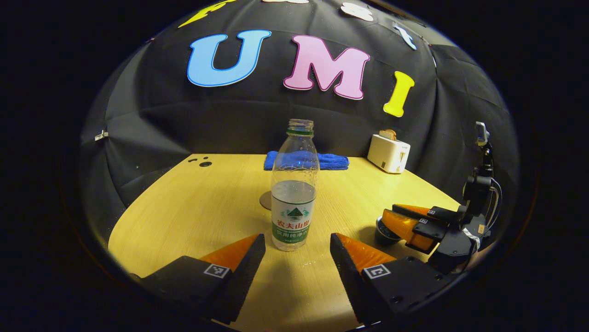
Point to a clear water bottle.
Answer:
[293,193]

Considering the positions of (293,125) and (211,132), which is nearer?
(293,125)

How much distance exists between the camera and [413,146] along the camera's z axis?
709 mm

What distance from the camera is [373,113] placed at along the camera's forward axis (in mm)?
596

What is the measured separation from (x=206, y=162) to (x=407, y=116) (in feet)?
3.45

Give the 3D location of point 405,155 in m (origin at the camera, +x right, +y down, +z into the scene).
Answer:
(0.529, -0.070, 0.553)

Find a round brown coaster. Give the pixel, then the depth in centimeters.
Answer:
[265, 201], 35.4 centimeters

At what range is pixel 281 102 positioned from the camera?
513mm

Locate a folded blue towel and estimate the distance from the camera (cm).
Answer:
[332,162], 56.9 cm

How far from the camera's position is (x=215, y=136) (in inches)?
21.51

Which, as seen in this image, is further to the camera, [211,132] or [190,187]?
[211,132]

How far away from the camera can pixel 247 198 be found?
0.36m

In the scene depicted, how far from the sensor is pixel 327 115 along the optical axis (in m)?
0.57

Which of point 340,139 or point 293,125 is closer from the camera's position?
point 293,125

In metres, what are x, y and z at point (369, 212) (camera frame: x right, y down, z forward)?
(0.198, 0.131, 0.334)

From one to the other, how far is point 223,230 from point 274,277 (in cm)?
14.6

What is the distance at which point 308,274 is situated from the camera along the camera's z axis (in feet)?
0.58

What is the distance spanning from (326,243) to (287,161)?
203mm

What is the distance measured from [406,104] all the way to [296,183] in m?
0.85

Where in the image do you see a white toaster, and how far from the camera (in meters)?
(389, 153), 0.569 meters

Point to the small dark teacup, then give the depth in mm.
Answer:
(381,234), 210 mm

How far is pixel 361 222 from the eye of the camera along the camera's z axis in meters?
0.30
